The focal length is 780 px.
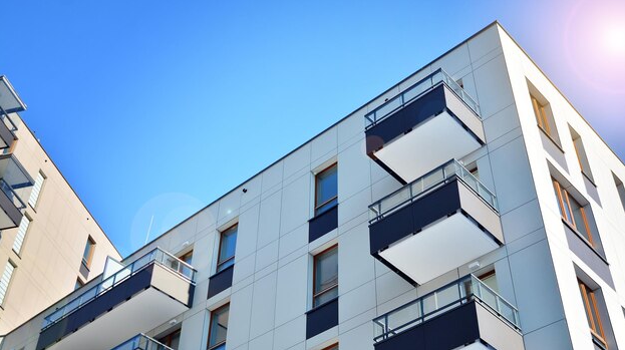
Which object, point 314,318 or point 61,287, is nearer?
point 314,318

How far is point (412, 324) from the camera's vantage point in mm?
17158

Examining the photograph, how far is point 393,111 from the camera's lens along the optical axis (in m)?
21.6

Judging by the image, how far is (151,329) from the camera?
26.7m

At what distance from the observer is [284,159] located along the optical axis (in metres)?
26.8

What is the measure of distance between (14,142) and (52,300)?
28.6ft

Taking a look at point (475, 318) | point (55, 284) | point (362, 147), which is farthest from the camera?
point (55, 284)

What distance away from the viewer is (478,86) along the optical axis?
2188 centimetres

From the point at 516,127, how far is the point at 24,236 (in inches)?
1178

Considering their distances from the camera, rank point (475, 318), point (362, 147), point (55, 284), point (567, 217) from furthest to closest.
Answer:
point (55, 284) > point (362, 147) > point (567, 217) > point (475, 318)

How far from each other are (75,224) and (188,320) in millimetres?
22915

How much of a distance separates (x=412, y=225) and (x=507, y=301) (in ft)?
9.87

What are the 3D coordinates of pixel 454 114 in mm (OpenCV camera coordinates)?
(3686, -1558, 20080)

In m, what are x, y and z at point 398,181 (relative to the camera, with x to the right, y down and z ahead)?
(2.42, 0.17, 21.75)

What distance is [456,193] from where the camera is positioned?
18096mm

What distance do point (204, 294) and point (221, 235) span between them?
260 cm

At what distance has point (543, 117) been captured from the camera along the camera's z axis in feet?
74.6

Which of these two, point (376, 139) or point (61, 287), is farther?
point (61, 287)

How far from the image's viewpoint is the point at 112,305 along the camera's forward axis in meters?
25.9

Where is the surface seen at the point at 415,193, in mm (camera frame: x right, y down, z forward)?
(2555, 447, 19189)

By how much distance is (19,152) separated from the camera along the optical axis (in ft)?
138

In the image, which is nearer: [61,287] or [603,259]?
[603,259]

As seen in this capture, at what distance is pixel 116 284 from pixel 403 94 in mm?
11947
